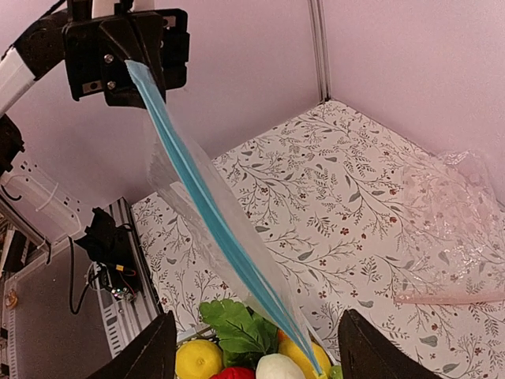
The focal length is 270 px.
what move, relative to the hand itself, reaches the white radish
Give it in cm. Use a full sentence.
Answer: To bring the fingertips to the white radish, the gripper must move 2.0 cm to the right, 18.4 cm down and 7.4 cm forward.
